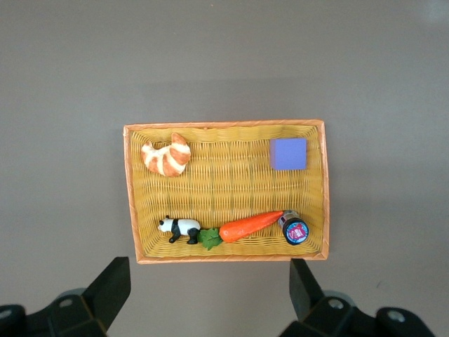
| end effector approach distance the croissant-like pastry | 38.9 centimeters |
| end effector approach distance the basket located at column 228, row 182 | 43.5 centimeters |
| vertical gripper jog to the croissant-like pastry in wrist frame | up 4.9 centimeters |
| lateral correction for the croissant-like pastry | left |
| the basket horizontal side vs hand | right |
